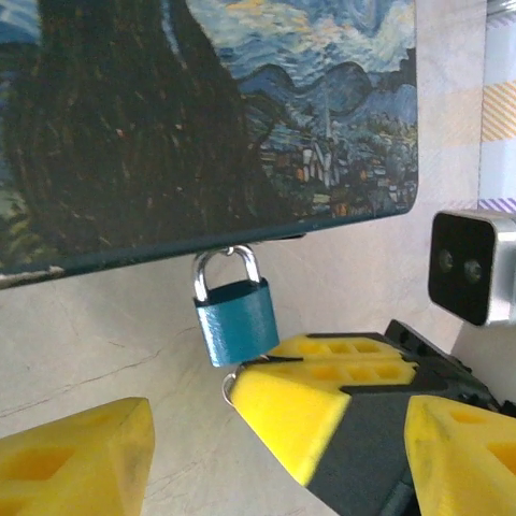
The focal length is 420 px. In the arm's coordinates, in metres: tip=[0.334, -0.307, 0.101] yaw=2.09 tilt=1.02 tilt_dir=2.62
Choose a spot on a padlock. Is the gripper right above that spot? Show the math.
Padlock: at (237, 317)
Where the gripper would land: (80, 366)
Gap right in the image: about 0.026 m
Gap up in the image: about 0.016 m
Image right, in the arm's axes = (cos(yaw), sin(yaw)) = (cos(2.09), sin(2.09)) = (-0.496, 0.868)
Image up, in the arm's axes = (-sin(yaw), cos(yaw)) = (-0.868, -0.496)
Move = gap right * image right + gap up * image up = 0.026 * (-0.496, 0.868) + 0.016 * (-0.868, -0.496) = (-0.027, 0.015) m
Goal = tip + move = (0.334, -0.307) + (-0.027, 0.015) = (0.307, -0.292) m
Length of the move = sqrt((-0.027)^2 + 0.015^2) = 0.031 m
Lined up (within 0.02 m)? 0.031 >= 0.02, so no
